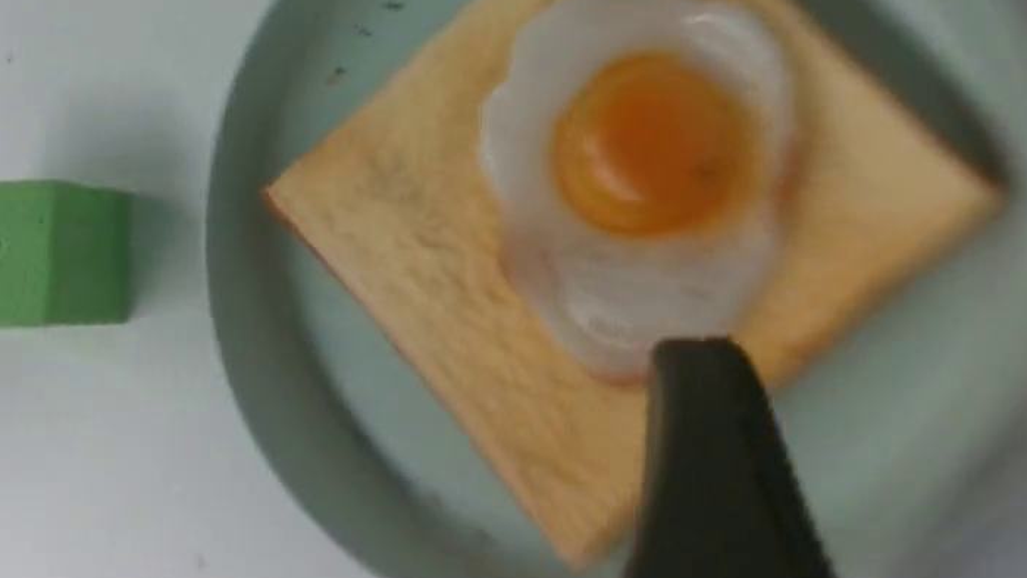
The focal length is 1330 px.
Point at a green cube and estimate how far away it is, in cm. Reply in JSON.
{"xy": [28, 236], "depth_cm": 31.8}
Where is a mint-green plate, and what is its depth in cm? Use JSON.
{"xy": [898, 412], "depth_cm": 27.9}
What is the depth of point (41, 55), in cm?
36.4
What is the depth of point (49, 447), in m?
0.351
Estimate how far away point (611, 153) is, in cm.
27.2
